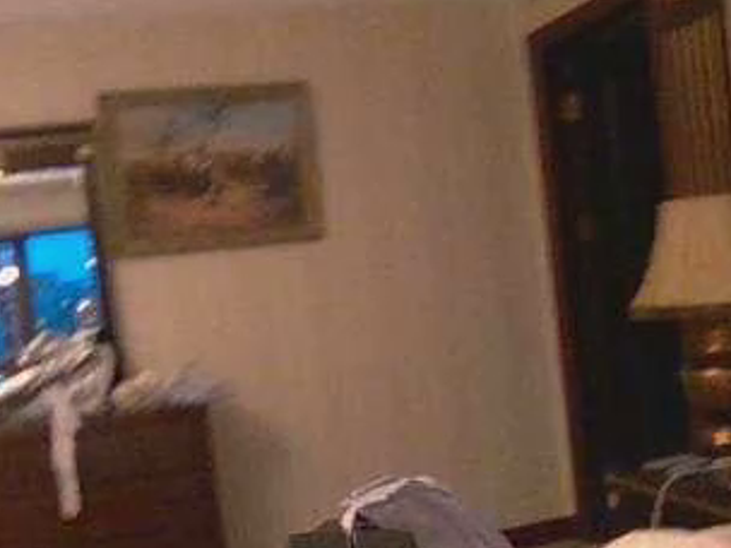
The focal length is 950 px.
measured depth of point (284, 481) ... 3.73 m
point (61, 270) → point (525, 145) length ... 2.00 m
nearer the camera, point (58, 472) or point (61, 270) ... Point (58, 472)
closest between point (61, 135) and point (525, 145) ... Point (61, 135)
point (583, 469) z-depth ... 3.99 m
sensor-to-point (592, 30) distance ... 3.64 m
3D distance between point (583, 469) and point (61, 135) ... 2.48 m
